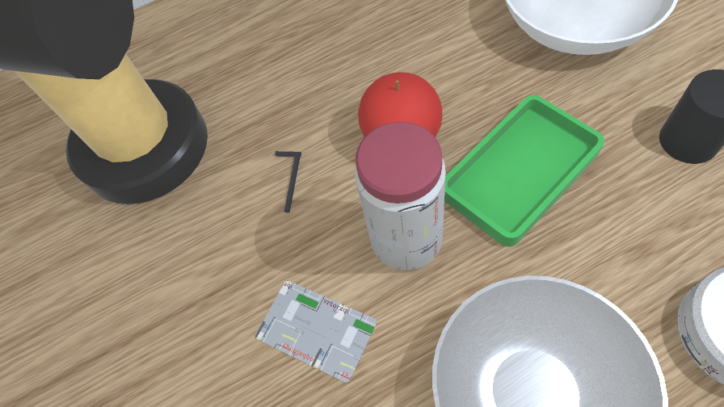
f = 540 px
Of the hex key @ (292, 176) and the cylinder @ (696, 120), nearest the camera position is the cylinder.
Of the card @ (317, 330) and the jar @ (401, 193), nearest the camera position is the jar.
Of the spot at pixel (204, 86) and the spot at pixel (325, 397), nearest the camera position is the spot at pixel (325, 397).
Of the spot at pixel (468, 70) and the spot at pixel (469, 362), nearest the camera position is the spot at pixel (469, 362).
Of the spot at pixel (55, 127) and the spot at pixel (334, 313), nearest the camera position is the spot at pixel (334, 313).
